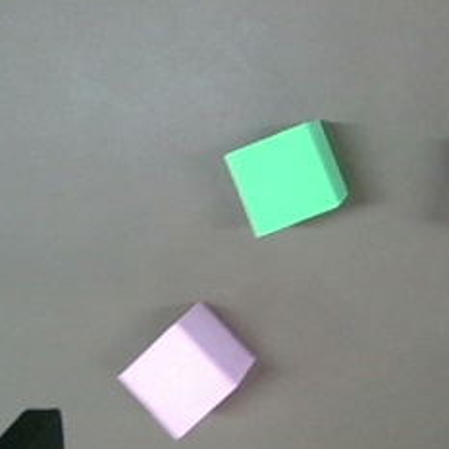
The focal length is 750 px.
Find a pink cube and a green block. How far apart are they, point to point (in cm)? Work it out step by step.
Pink cube: pixel (197, 363), depth ≈ 51.9 cm
Green block: pixel (288, 176), depth ≈ 49.7 cm
Difference across the image ≈ 14.5 cm
Depth difference = 51.9 - 49.7 = 2.2 cm
Total distance = √(difference across the image² + depth difference²) = √(14.5² + 2.2²) = 14.7 cm
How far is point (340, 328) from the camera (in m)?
0.564
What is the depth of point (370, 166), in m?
0.550
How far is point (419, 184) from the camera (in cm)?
54.7
